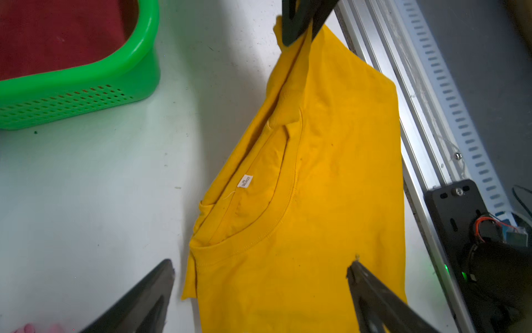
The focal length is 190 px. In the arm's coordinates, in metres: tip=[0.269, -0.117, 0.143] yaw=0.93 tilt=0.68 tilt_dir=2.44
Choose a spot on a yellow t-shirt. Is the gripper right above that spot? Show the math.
Yellow t-shirt: pixel (283, 232)
Spot straight below the gripper: (258, 234)
Error right in the image ≈ 0.029 m
Error up in the image ≈ 0.001 m
Image right, in the arm's axes = (cos(yaw), sin(yaw)) = (cos(0.93), sin(0.93)) = (0.598, 0.802)
Image up, in the arm's axes = (-sin(yaw), cos(yaw)) = (-0.802, 0.598)
Move = error right × image right + error up × image up = 0.029 × (0.598, 0.802) + 0.001 × (-0.802, 0.598) = (0.017, 0.024) m
New position = tip + move = (0.269, -0.117) + (0.017, 0.024) = (0.286, -0.093) m
Length of the move = √(0.017² + 0.024²) = 0.029 m
Lined up (within 0.02 m)? 0.029 ≥ 0.02, so no
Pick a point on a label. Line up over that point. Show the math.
Label: pixel (246, 179)
Spot straight below the gripper: (258, 234)
Error right in the image ≈ -0.013 m
Error up in the image ≈ 0.055 m
Image right, in the arm's axes = (cos(yaw), sin(yaw)) = (cos(0.93), sin(0.93)) = (0.598, 0.802)
Image up, in the arm's axes = (-sin(yaw), cos(yaw)) = (-0.802, 0.598)
Move = error right × image right + error up × image up = -0.013 × (0.598, 0.802) + 0.055 × (-0.802, 0.598) = (-0.052, 0.022) m
New position = tip + move = (0.269, -0.117) + (-0.052, 0.022) = (0.217, -0.095) m
Length of the move = √((-0.052)² + 0.022²) = 0.056 m
Lined up already (within 0.02 m)? 0.056 ≥ 0.02, so no
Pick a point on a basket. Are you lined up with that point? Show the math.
Basket: pixel (98, 77)
Spot straight below the gripper: (258, 234)
Error right in the image ≈ -0.129 m
Error up in the image ≈ 0.122 m
Image right, in the arm's axes = (cos(yaw), sin(yaw)) = (cos(0.93), sin(0.93)) = (0.598, 0.802)
Image up, in the arm's axes = (-sin(yaw), cos(yaw)) = (-0.802, 0.598)
Move = error right × image right + error up × image up = -0.129 × (0.598, 0.802) + 0.122 × (-0.802, 0.598) = (-0.175, -0.031) m
New position = tip + move = (0.269, -0.117) + (-0.175, -0.031) = (0.094, -0.148) m
Length of the move = √((-0.175)² + (-0.031)²) = 0.178 m
Lined up (within 0.02 m)? 0.178 ≥ 0.02, so no
